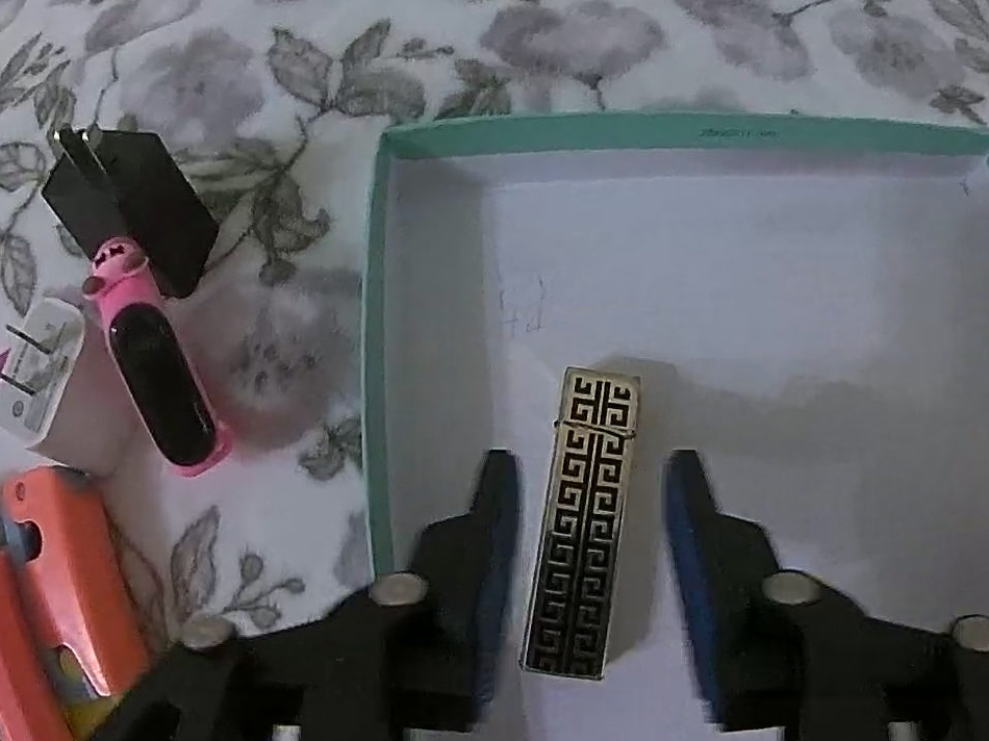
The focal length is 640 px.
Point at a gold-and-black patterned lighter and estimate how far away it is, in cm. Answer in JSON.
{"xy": [585, 518], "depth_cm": 15.4}
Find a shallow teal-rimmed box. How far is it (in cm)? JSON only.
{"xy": [377, 321], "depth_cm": 16.3}
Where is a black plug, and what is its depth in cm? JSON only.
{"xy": [127, 206], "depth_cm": 14.3}
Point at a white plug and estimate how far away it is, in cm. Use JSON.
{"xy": [44, 388], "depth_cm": 12.6}
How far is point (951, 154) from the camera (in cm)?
22.3
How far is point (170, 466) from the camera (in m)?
0.16
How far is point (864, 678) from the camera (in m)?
0.06
